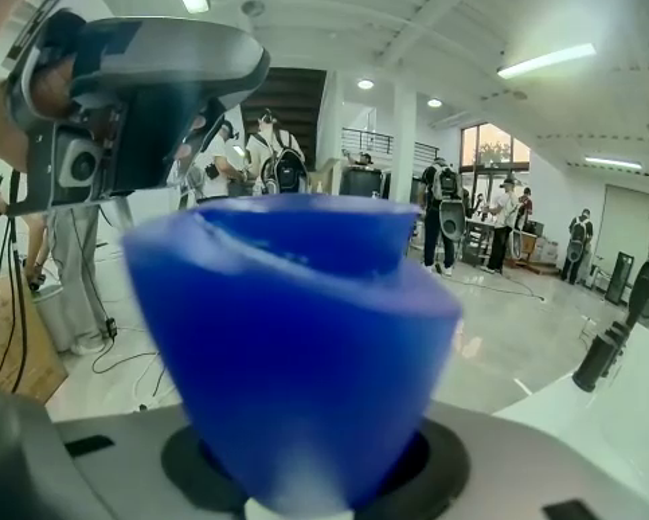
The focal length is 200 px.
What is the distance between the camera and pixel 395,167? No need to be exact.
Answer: 2.8 m
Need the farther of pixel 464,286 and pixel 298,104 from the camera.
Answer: Pixel 298,104
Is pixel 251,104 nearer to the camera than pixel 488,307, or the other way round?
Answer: Pixel 488,307
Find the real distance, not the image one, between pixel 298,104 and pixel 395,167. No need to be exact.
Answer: 2.0 m
